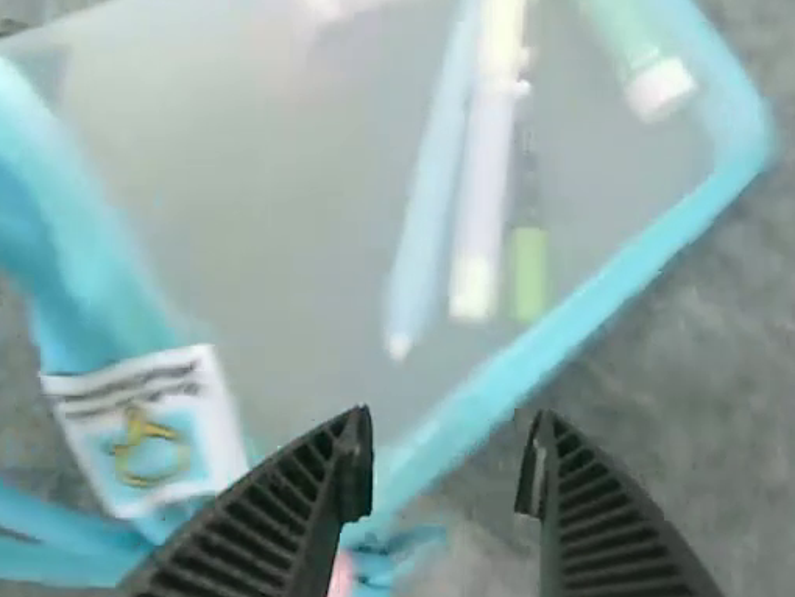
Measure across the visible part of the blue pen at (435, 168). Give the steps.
Physical size ≈ 1.6 cm
Endpoints: (416, 165), (457, 172)
Apparent size = √((457 − 416)² + (172 − 165)²) = 42 px
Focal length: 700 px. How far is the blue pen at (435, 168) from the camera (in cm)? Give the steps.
Depth = focal length × physical size / apparent size = 700 × 1.6 / 42 = 26.7 cm
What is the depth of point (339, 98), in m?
0.261
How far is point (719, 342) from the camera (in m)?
0.235
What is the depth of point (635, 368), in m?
0.232
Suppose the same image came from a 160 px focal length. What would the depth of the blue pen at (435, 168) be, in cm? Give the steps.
Depth = focal length × physical size / apparent size = 160 × 1.6 / 42 = 6.1 cm
